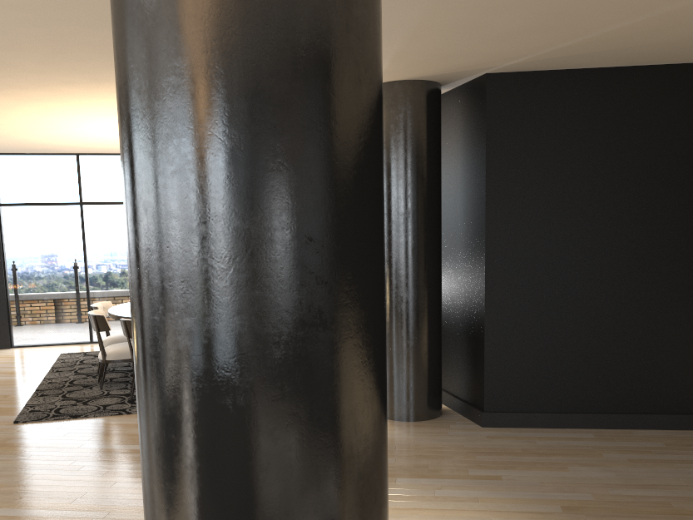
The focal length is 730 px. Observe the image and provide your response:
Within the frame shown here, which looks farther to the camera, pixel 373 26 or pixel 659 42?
pixel 659 42

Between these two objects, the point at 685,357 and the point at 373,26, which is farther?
the point at 685,357

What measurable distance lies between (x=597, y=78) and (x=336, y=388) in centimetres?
422

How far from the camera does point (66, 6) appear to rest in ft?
12.5

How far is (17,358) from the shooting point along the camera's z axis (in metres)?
9.59

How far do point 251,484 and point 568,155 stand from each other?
14.1ft

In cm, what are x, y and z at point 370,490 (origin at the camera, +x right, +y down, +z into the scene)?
(8, 76, 236)

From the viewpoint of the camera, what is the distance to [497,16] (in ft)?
13.7

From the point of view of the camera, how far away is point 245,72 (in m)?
2.04

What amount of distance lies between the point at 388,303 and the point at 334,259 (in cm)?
387

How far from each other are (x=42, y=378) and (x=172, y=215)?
22.8 ft

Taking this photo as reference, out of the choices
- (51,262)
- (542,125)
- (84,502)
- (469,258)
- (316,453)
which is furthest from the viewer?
(51,262)

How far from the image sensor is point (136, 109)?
2.06m

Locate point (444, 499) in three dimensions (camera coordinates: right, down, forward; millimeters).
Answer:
(584, 1419, 4243)

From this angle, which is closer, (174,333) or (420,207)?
(174,333)

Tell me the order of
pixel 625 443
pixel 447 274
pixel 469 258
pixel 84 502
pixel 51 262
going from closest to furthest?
pixel 84 502, pixel 625 443, pixel 469 258, pixel 447 274, pixel 51 262

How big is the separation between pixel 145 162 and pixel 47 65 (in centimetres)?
353

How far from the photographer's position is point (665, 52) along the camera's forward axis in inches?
204

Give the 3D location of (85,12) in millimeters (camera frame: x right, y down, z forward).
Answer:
(-1341, -1264, 3916)

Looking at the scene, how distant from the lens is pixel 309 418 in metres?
2.16

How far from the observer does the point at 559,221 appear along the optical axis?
18.6 feet

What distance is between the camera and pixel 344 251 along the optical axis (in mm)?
2234

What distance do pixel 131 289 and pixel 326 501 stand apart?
869 mm
